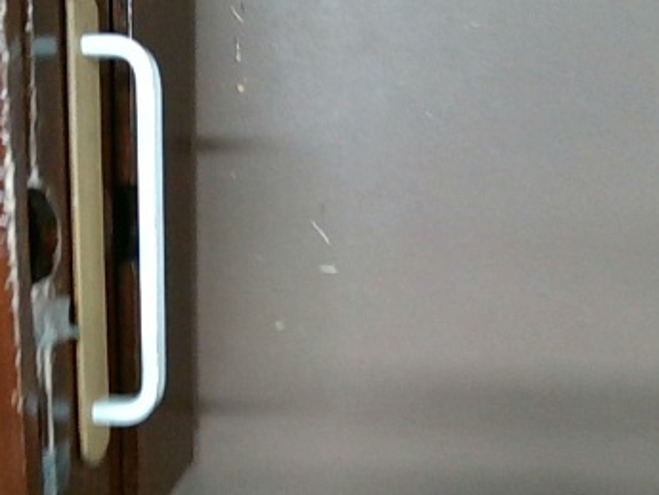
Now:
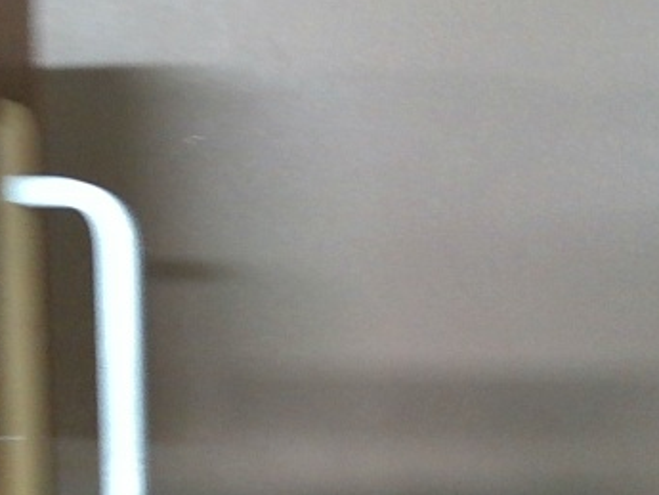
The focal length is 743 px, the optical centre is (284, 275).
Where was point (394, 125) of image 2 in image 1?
[643, 2]
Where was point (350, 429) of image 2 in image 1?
[598, 251]
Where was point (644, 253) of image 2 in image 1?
out of view
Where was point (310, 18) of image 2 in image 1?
out of view
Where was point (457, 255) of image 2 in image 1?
out of view
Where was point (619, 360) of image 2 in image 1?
out of view
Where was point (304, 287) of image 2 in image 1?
[564, 137]
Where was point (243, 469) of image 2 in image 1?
[510, 284]
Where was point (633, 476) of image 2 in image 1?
out of view
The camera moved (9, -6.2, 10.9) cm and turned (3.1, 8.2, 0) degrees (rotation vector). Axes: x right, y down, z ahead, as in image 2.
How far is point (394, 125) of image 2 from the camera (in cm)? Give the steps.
In image 1: (643, 2)
Lens distortion: small
With the camera's turn undone = (643, 2) rotated by (-3.1, -8.2, 0) degrees = (515, 60)
Parallax in x = 515 - 394 = 121 px
Pixels from centre = 515 - 284 = 231 px
Depth = (focal length * move right - pixels from centre * move ahead) / parallax = (743 * 9 - 231 * 10.9) / 121 = (6687 - 2517.9) / 121 = 4169.1 / 121 = 34.5 cm
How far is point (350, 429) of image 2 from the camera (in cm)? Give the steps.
In image 1: (598, 251)
Lens distortion: small
With the camera's turn undone = (598, 251) rotated by (-3.1, -8.2, 0) degrees = (479, 291)
Parallax in y = 291 - 429 = -138 px
Pixels from centre = 291 - 275 = 16 px
Depth = (focal length * move down - pixels from centre * move ahead) / parallax = (743 * (-6.2) - 16 * 10.9) / (-138) = (-4606.6 - 174.4) / (-138) = -4781 / (-138) = 34.6 cm
